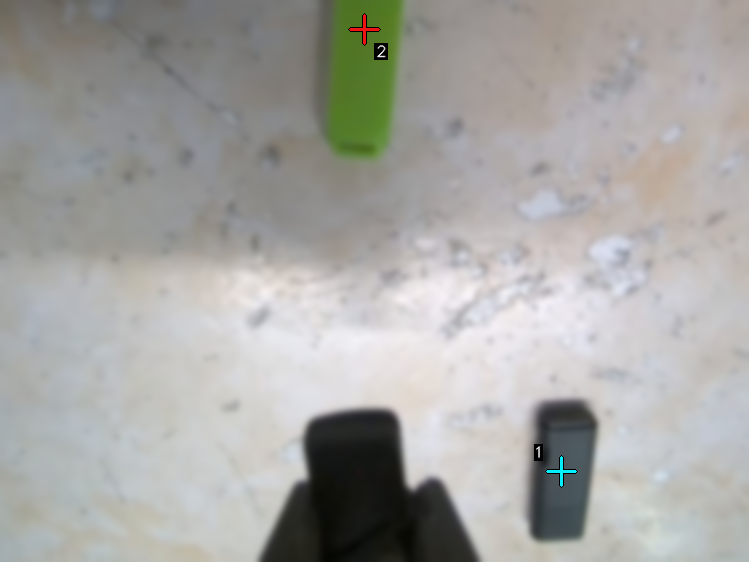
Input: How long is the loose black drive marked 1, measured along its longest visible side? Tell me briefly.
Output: About 5.5 centimeters, I think.
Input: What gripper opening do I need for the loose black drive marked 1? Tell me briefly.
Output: About 2.1 centimeters across.
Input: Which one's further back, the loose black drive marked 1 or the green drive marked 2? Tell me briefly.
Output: The loose black drive, I'd say.
